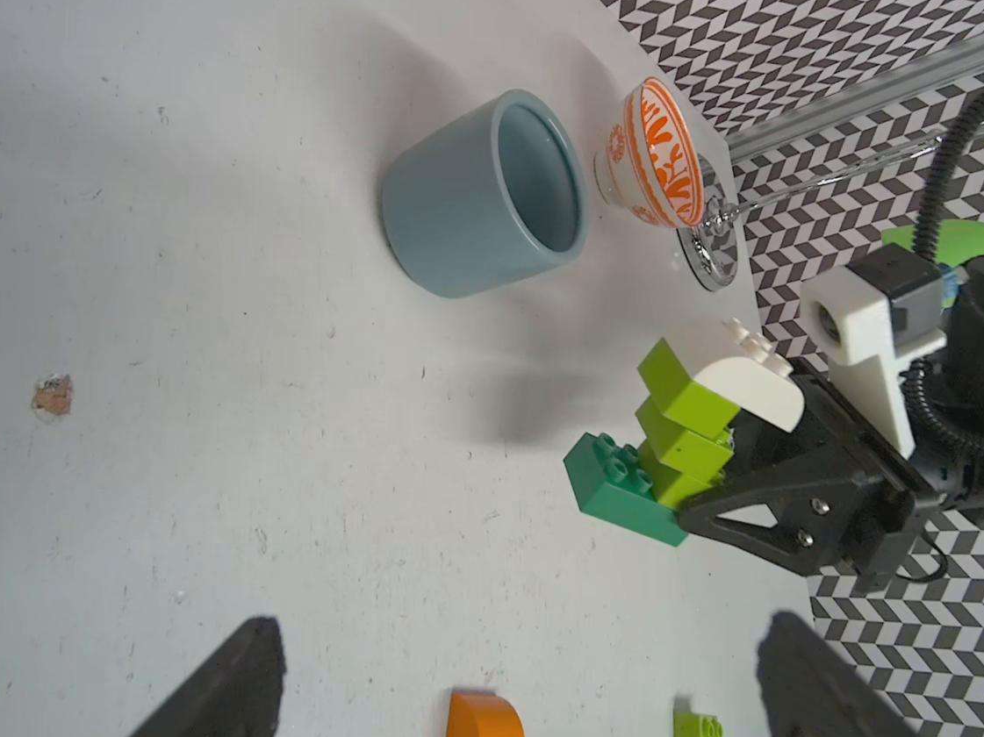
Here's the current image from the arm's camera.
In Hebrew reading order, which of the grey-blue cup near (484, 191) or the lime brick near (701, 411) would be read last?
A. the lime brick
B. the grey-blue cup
B. the grey-blue cup
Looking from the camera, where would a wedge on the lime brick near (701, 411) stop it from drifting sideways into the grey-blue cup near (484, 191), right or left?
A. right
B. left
B. left
